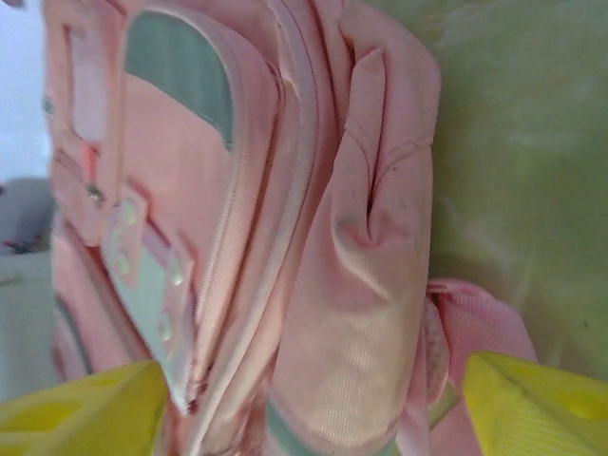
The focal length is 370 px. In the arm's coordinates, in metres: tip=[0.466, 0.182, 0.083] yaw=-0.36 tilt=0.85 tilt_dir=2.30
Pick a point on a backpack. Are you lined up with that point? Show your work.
Backpack: pixel (241, 170)
Where the gripper would land, going straight down: (332, 364)
Error right in the image ≈ -0.036 m
Error up in the image ≈ 0.054 m
Image right, in the arm's axes = (cos(yaw), sin(yaw)) = (cos(-0.36), sin(-0.36)) = (0.936, -0.352)
Image up, in the arm's axes = (-sin(yaw), cos(yaw)) = (0.352, 0.936)
Move = error right × image right + error up × image up = -0.036 × (0.936, -0.352) + 0.054 × (0.352, 0.936) = (-0.015, 0.063) m
New position = tip + move = (0.466, 0.182) + (-0.015, 0.063) = (0.451, 0.245) m
Distance to move = √((-0.015)² + 0.063²) = 0.065 m
Lined up (within 0.02 m)? 0.065 ≥ 0.02, so no
